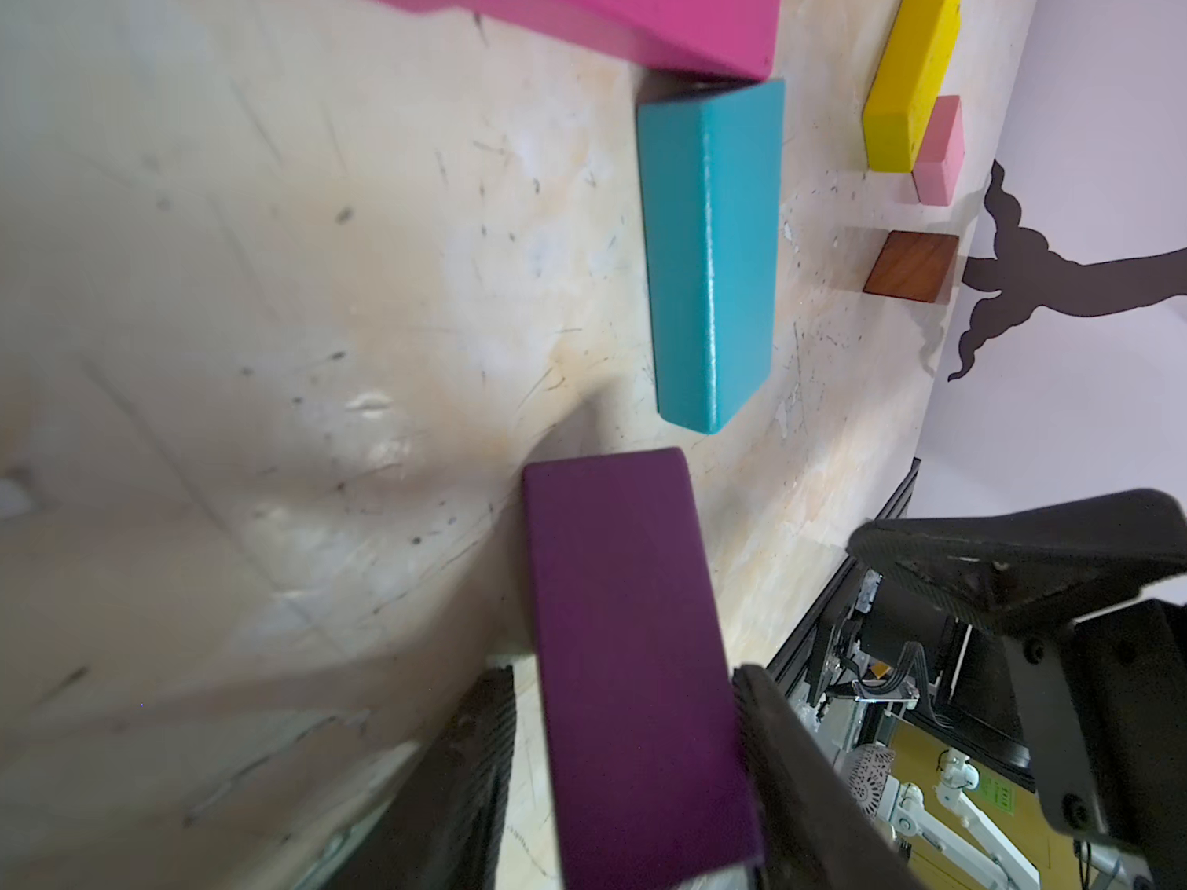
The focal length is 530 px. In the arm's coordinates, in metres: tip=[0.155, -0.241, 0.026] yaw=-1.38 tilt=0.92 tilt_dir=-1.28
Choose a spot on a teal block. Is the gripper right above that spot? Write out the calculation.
Teal block: pixel (712, 250)
Where the gripper would land: (537, 647)
Offset right in the image ≈ 0.032 m
Offset up in the image ≈ 0.070 m
Image right, in the arm's axes = (cos(yaw), sin(yaw)) = (cos(-1.38), sin(-1.38)) = (0.190, -0.982)
Image up, in the arm's axes = (-sin(yaw), cos(yaw)) = (0.982, 0.190)
Move = offset right · image right + offset up · image up = 0.032 · (0.190, -0.982) + 0.070 · (0.982, 0.190) = (0.075, -0.018) m
Goal = tip + move = (0.155, -0.241) + (0.075, -0.018) = (0.230, -0.259) m
Length of the move = √(0.075² + (-0.018)²) = 0.077 m
Lined up (within 0.02 m)? 0.077 ≥ 0.02, so no
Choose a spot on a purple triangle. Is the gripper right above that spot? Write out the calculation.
Purple triangle: pixel (629, 658)
Where the gripper would land: (537, 647)
Offset right in the image ≈ -0.005 m (measured in the arm's xy plane; from this camera angle, the point appears right of the landing spot)
Offset up in the image ≈ 0.018 m (measured in the arm's xy plane; from this camera angle, the point appears below the landing spot)
Image right, in the arm's axes = (cos(yaw), sin(yaw)) = (cos(-1.38), sin(-1.38)) = (0.190, -0.982)
Image up, in the arm's axes = (-sin(yaw), cos(yaw)) = (0.982, 0.190)
Move = offset right · image right + offset up · image up = -0.005 · (0.190, -0.982) + 0.018 · (0.982, 0.190) = (0.017, 0.008) m
Goal = tip + move = (0.155, -0.241) + (0.017, 0.008) = (0.172, -0.233) m
Length of the move = √(0.017² + 0.008²) = 0.019 m
Lined up (within 0.02 m)? 0.019 < 0.02, so yes
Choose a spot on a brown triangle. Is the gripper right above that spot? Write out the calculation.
Brown triangle: pixel (912, 265)
Where the gripper would land: (537, 647)
Offset right in the image ≈ 0.225 m
Offset up in the image ≈ 0.044 m
Image right, in the arm's axes = (cos(yaw), sin(yaw)) = (cos(-1.38), sin(-1.38)) = (0.190, -0.982)
Image up, in the arm's axes = (-sin(yaw), cos(yaw)) = (0.982, 0.190)
Move = offset right · image right + offset up · image up = 0.225 · (0.190, -0.982) + 0.044 · (0.982, 0.190) = (0.086, -0.213) m
Goal = tip + move = (0.155, -0.241) + (0.086, -0.213) = (0.241, -0.454) m
Length of the move = √(0.086² + (-0.213)²) = 0.230 m
Lined up (within 0.02 m)? 0.230 ≥ 0.02, so no
